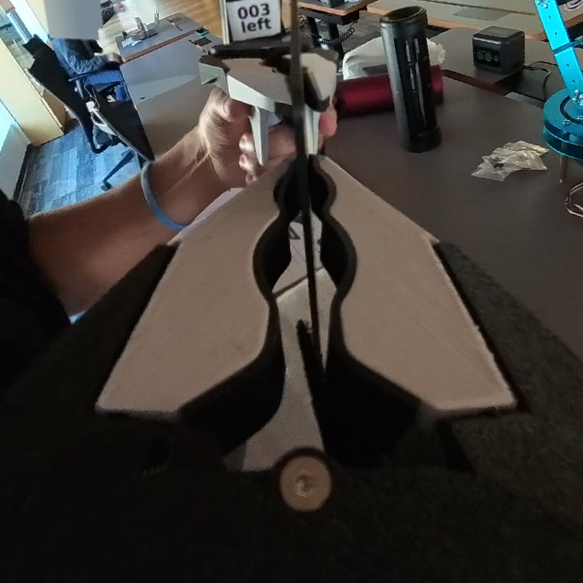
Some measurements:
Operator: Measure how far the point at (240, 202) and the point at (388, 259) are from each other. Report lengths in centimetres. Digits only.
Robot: 3.9
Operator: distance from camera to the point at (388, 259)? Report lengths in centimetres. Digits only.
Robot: 9.0
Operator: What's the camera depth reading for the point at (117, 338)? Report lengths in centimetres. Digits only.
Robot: 7.9
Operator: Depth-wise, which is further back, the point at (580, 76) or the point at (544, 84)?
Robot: point at (544, 84)
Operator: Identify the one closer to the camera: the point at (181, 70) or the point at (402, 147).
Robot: point at (402, 147)
